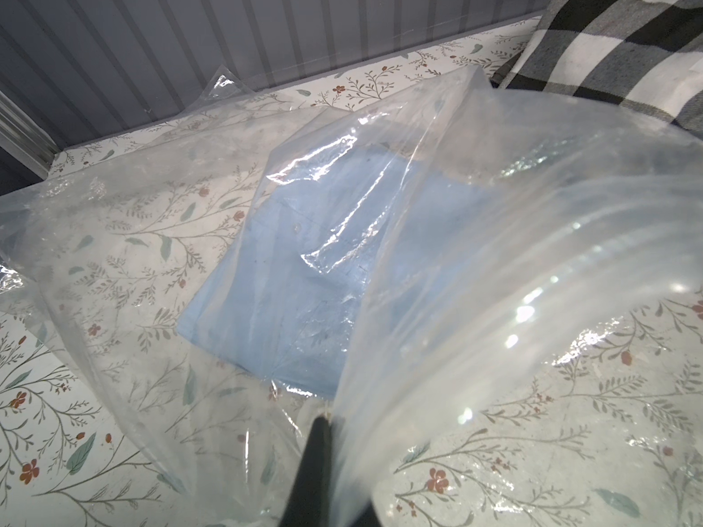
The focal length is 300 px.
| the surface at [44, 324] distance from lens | 0.326 m |
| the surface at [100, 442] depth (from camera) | 0.262 m |
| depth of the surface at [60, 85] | 0.433 m |
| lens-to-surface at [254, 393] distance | 0.272 m |
